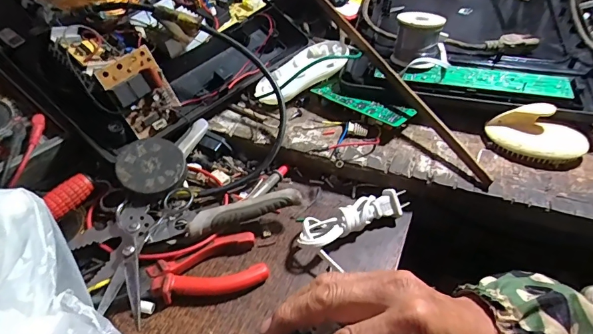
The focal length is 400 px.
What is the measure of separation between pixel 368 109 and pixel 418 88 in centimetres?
6.4

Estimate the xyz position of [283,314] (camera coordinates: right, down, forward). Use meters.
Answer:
(-0.008, 0.097, 0.264)

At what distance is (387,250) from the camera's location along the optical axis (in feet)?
1.172

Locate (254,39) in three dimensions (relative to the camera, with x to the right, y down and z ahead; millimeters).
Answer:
(-55, -169, 539)

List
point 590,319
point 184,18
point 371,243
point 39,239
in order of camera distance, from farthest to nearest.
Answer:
point 184,18, point 371,243, point 590,319, point 39,239

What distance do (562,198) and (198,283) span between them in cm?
32.8

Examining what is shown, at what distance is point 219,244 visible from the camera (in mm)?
341

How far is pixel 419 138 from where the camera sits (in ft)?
1.433

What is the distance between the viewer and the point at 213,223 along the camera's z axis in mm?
335

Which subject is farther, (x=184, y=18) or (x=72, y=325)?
(x=184, y=18)

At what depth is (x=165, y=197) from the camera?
35.3 centimetres

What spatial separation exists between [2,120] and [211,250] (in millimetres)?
242

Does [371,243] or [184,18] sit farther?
[184,18]

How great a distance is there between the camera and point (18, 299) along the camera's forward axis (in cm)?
20.9

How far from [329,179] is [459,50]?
25.1 cm

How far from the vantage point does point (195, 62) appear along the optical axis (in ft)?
1.510

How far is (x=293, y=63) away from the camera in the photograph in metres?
0.503

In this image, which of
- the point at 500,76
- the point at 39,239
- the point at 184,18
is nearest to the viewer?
the point at 39,239

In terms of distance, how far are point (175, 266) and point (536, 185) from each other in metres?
0.332

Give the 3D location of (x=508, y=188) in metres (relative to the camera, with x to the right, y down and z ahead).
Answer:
(0.198, 0.020, 0.375)

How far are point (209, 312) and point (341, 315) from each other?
109 millimetres

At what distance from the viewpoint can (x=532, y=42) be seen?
504 millimetres

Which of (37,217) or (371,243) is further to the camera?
(371,243)
